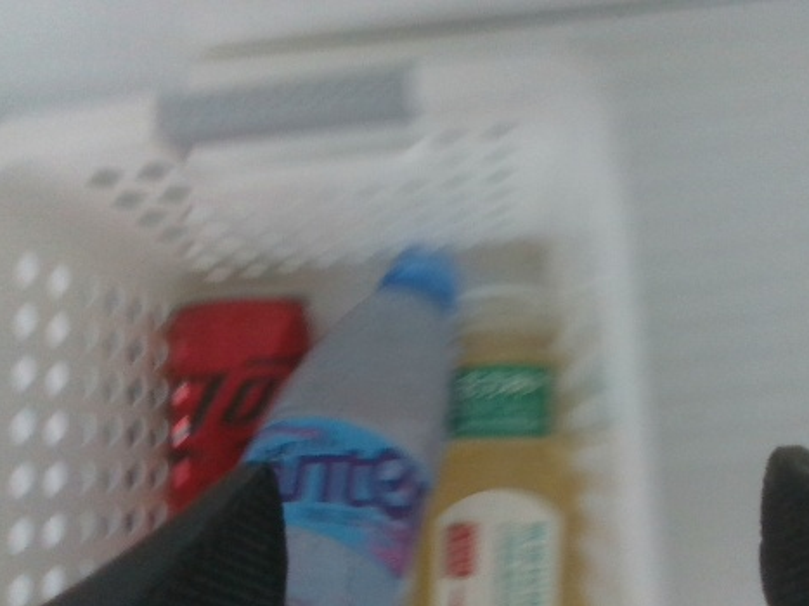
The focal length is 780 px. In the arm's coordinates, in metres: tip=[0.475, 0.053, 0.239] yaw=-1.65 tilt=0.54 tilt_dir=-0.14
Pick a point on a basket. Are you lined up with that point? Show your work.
Basket: at (383, 180)
Where the gripper would land: (497, 478)
Offset right in the image ≈ -0.036 m
Offset up in the image ≈ 0.098 m
Image right, in the arm's axes = (cos(yaw), sin(yaw)) = (cos(-1.65), sin(-1.65)) = (-0.079, -0.997)
Image up, in the arm's axes = (-sin(yaw), cos(yaw)) = (0.997, -0.079)
Move = offset right × image right + offset up × image up = -0.036 × (-0.079, -0.997) + 0.098 × (0.997, -0.079) = (0.101, 0.028) m
New position = tip + move = (0.475, 0.053) + (0.101, 0.028) = (0.576, 0.081) m
Length of the move = √(0.101² + 0.028²) = 0.105 m
Lined up (within 0.02 m)? 0.105 ≥ 0.02, so no
